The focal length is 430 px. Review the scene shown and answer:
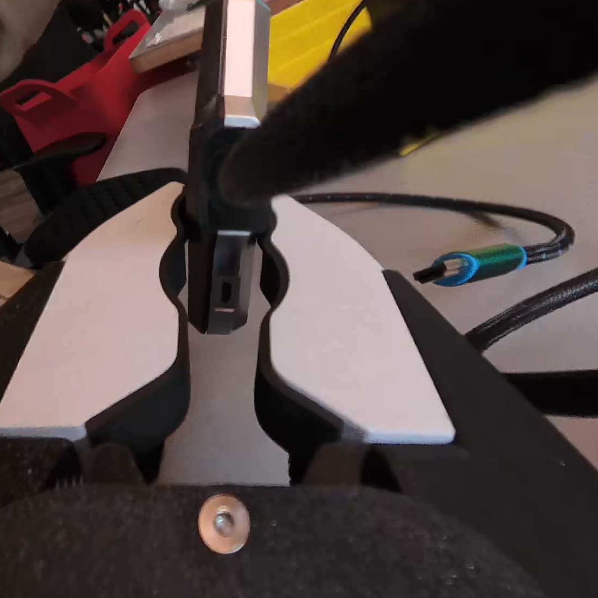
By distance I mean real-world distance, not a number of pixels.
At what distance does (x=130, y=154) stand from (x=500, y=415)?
0.569 metres

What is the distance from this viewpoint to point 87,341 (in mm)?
73

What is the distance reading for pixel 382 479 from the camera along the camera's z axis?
7.0 cm

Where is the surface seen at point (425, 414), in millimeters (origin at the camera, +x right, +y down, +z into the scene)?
(18, 16, 74)

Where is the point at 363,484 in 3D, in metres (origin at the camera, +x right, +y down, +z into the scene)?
(0.008, 0.026, 0.072)

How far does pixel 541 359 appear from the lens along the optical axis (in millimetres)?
224

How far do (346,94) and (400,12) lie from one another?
0.010 meters

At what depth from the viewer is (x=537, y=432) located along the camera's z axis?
7.5cm

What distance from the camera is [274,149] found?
0.062 metres

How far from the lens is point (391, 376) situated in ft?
0.257

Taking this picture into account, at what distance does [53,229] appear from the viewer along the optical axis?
40.2 cm

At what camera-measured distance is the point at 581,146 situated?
0.311 metres
